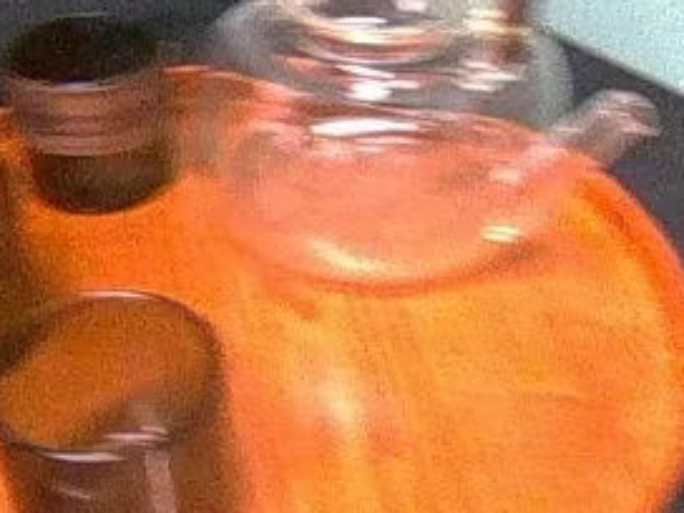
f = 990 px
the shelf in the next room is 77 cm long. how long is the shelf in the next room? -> 77 cm
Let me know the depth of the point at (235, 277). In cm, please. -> 39
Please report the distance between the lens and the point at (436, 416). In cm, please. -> 33
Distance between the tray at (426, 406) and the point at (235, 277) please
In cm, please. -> 10
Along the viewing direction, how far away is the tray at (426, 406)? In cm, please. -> 33
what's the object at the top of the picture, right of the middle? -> it's a clear, rounded vessel with a short spout, like a teapot.
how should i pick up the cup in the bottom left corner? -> gently, by its sides
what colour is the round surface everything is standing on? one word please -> orange
